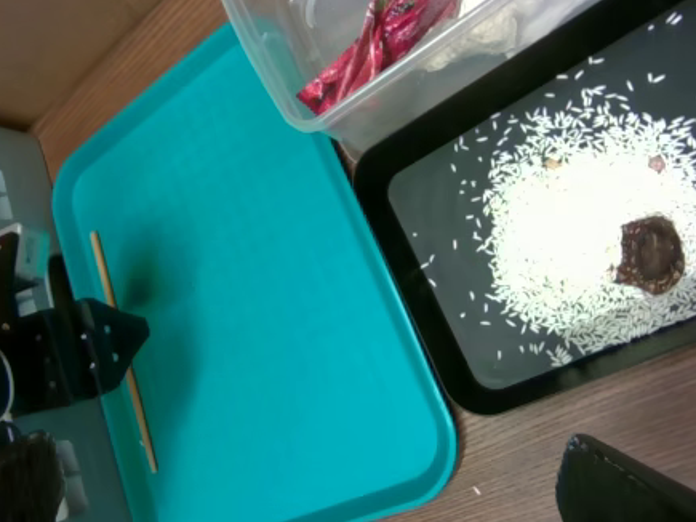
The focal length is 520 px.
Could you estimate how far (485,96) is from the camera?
13.57 inches

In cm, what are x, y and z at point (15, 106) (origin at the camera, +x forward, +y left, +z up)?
(53.3, 35.9, 16.7)

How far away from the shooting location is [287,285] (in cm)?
41.3

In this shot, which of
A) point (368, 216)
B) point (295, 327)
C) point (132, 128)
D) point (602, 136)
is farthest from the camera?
point (132, 128)

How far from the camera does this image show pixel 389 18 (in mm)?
330

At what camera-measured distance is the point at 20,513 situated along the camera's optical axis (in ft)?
0.255

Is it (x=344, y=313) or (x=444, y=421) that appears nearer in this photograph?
(x=444, y=421)

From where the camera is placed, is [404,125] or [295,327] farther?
[295,327]

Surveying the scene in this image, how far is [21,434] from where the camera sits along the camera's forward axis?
1.290 ft

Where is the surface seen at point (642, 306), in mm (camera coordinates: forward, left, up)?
(313, -170, -27)

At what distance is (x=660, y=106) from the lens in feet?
1.049

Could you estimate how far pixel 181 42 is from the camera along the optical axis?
0.489 m

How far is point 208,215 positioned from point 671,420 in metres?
0.364

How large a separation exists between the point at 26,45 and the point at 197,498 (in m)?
0.452

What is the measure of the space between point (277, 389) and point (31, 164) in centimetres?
37.8

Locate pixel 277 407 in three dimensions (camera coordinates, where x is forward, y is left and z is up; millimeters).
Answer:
(406, 56, -116)

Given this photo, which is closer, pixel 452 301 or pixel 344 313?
pixel 452 301

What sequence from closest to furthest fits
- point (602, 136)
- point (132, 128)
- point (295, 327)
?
point (602, 136), point (295, 327), point (132, 128)

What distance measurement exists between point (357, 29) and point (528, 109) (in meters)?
0.147

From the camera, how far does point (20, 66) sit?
0.493m

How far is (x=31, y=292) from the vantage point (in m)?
0.455

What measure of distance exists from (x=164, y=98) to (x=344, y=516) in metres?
0.396

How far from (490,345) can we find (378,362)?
79 millimetres
